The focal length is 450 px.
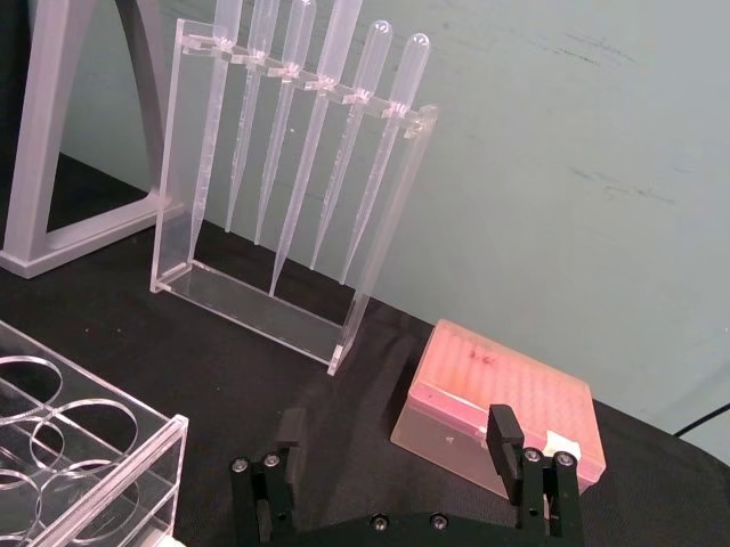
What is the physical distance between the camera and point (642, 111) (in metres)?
0.561

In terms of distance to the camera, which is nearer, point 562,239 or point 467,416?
point 467,416

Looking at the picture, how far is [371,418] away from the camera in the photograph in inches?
11.93

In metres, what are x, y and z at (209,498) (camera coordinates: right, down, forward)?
(-0.078, 0.113, 0.225)

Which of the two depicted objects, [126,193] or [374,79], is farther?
[126,193]

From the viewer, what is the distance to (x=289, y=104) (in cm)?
27.7

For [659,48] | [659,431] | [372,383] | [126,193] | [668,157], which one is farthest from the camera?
[668,157]

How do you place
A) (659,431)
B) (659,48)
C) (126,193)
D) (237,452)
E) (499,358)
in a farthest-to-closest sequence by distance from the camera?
(659,48), (126,193), (659,431), (499,358), (237,452)

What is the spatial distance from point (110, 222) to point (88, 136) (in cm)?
61.0

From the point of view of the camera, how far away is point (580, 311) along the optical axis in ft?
2.273

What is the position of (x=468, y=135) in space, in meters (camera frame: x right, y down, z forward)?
(0.148, -0.198, 0.635)

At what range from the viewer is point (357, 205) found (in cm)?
73.3

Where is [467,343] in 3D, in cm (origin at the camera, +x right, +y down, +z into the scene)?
(7.1, 4.8, 31.1)

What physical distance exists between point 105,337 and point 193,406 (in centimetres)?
7.9

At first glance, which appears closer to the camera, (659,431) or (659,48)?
(659,431)

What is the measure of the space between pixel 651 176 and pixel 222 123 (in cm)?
64.9

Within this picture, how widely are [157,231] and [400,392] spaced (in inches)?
8.29

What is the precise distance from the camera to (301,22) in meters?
0.251

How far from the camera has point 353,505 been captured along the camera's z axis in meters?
0.247

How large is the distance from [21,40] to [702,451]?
3.716ft

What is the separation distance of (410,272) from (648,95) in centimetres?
40.8

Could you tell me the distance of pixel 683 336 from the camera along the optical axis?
26.00 inches

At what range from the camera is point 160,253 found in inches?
12.95
